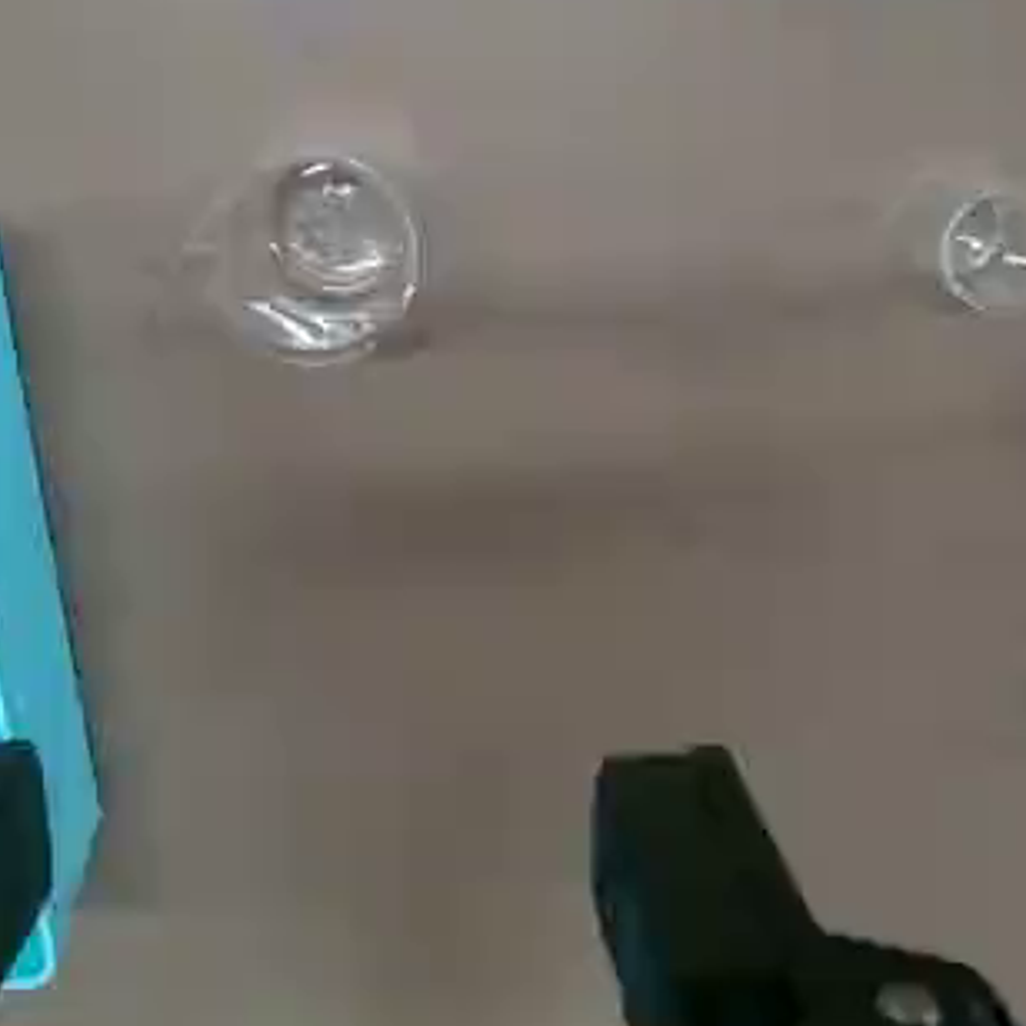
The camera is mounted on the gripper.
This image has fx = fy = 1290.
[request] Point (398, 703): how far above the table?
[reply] Roughly 0.000 m
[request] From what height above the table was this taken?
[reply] Roughly 0.549 m
